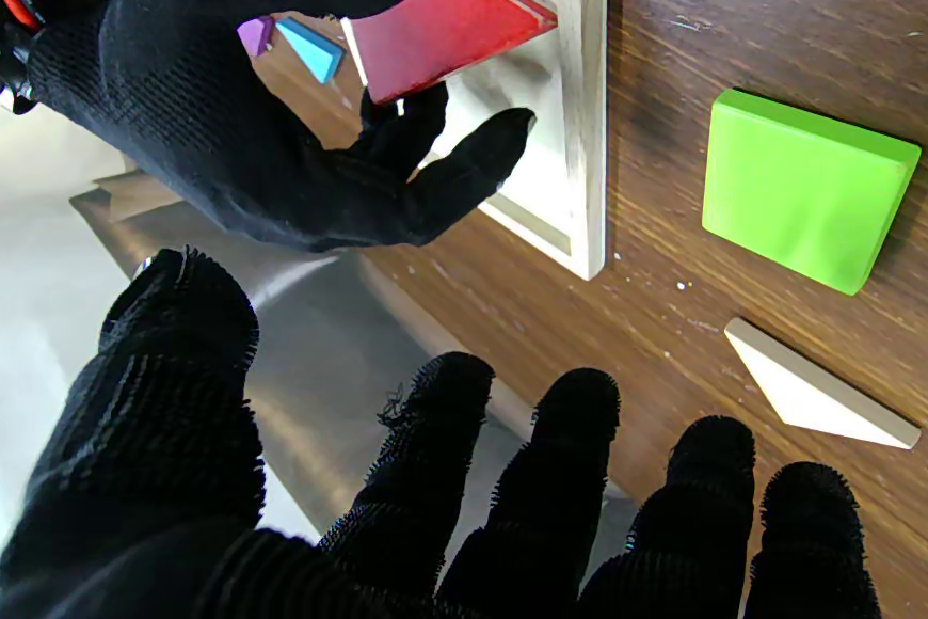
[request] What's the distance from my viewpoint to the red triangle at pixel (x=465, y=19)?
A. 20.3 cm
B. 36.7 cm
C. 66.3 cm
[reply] A
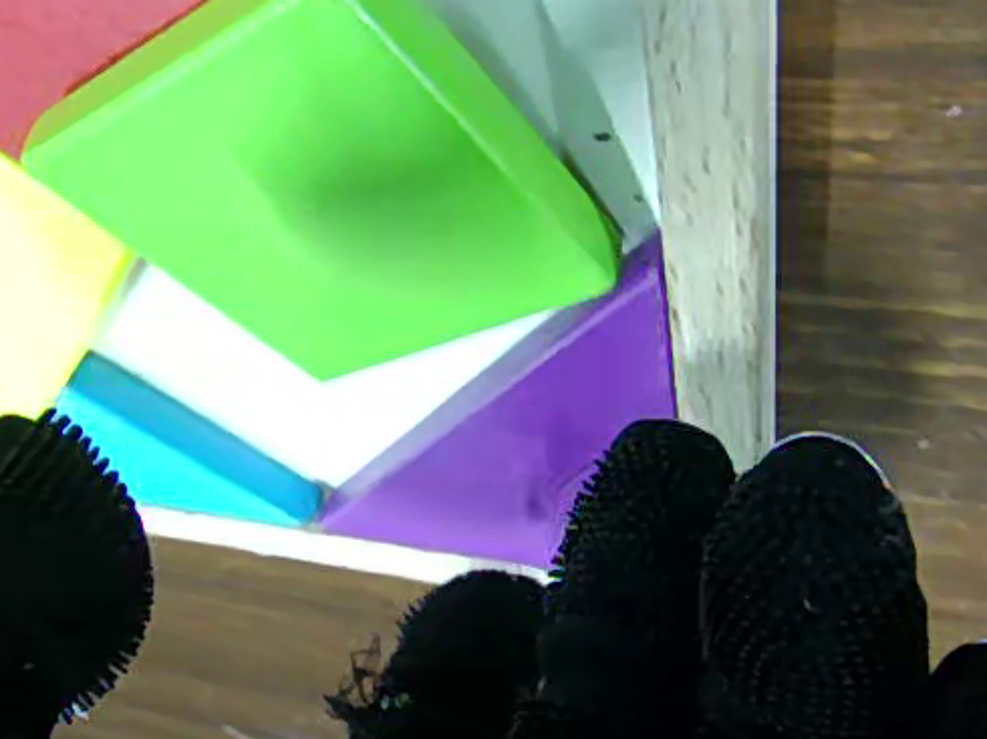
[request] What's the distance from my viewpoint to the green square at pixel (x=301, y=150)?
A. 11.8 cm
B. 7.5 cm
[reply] A
